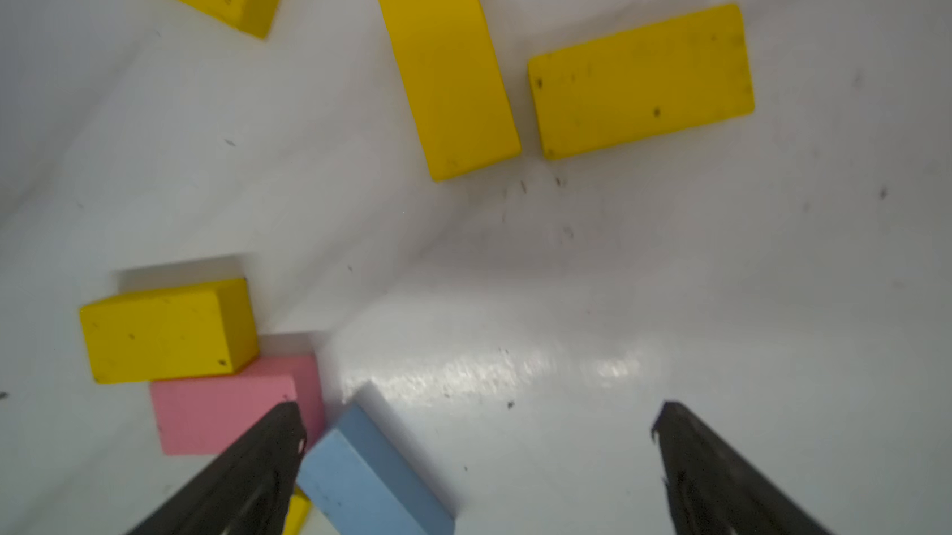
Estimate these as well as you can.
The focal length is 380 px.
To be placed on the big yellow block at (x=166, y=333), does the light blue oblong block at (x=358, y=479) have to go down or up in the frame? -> up
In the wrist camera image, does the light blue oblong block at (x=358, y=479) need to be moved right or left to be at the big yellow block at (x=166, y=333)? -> left
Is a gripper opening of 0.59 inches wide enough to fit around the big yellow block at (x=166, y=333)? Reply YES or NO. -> NO
